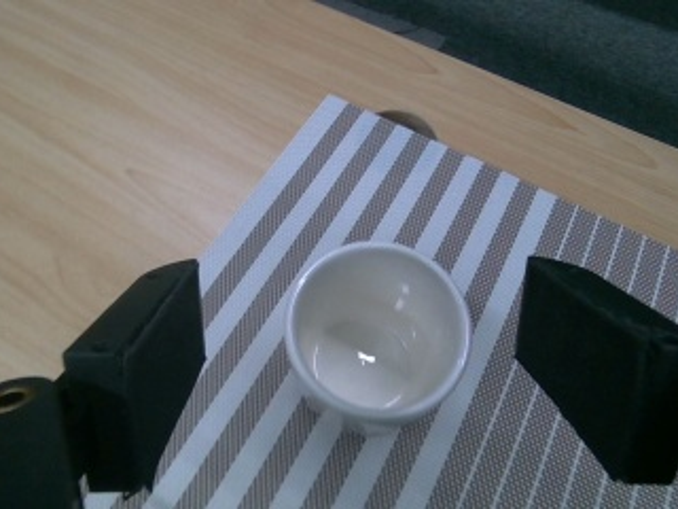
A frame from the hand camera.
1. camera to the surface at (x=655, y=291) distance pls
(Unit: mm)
I'd estimate 243mm.
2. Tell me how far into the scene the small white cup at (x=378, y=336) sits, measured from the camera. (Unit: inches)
The camera is 7.9in from the small white cup at (x=378, y=336).
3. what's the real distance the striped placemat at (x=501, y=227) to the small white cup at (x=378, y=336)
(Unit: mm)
I'd say 104mm.
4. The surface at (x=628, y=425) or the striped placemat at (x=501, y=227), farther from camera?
the striped placemat at (x=501, y=227)
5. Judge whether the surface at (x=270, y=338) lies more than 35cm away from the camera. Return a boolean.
False
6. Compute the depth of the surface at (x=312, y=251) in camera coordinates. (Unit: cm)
It's 24.3cm away.
